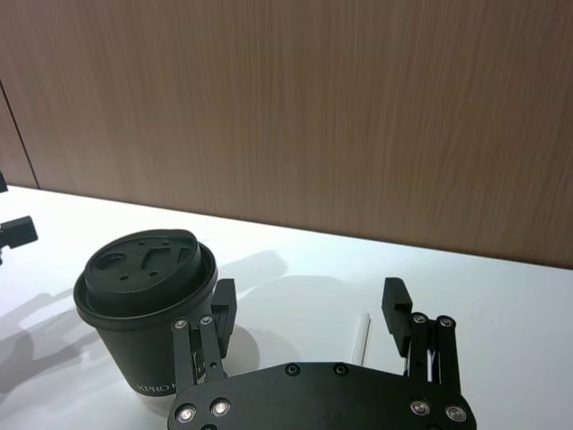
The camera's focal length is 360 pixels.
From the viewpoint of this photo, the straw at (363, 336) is 309 millimetres away.
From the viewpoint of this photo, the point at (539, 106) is 327 millimetres away.
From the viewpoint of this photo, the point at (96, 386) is 271 millimetres away.
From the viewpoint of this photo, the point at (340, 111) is 388 millimetres away.
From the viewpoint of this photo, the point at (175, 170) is 498 millimetres away.
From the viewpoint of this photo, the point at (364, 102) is 377 millimetres away.
